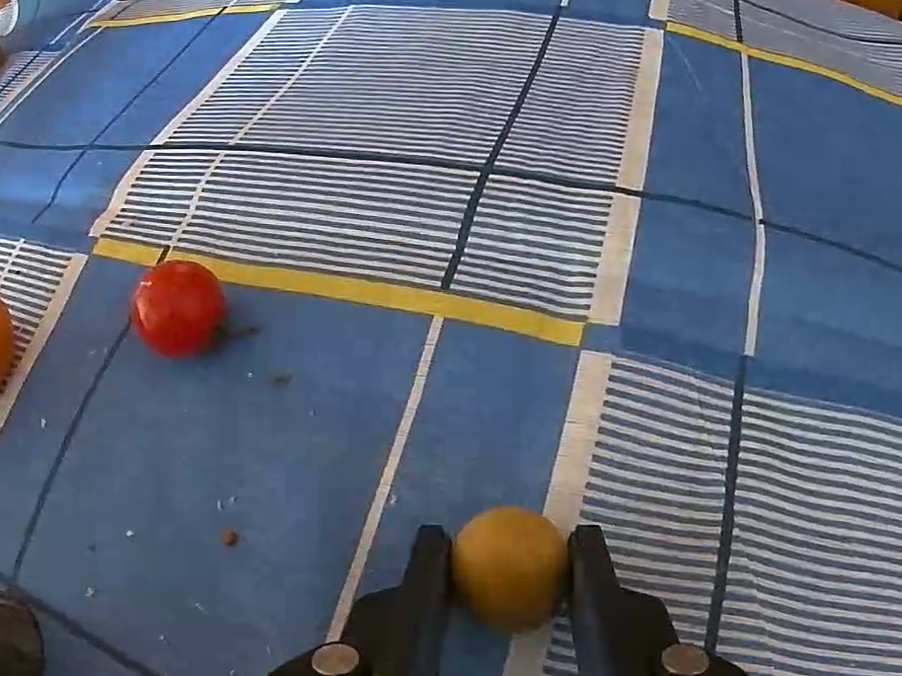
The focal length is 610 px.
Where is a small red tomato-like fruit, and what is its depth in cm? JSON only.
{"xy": [176, 306], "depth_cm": 13.7}
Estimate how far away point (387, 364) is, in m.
0.144
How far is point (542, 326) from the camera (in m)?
0.147
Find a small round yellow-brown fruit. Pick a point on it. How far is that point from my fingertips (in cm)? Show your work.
Where the fingertips would meet: at (512, 549), depth ≈ 12.9 cm
Small round yellow-brown fruit: at (510, 565), depth ≈ 10.8 cm
Ahead = object depth - fingertip depth = 10.8 - 12.9 = -2.1 cm
Right of the fingertips ≈ -0.1 cm
Down from the fingertips ≈ -0.3 cm
Straight-line distance = √(ahead² + right² + down²) = √((-2.1)² + (-0.1)² + (-0.3)²) = 2.1 cm
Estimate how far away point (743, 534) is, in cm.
12.2
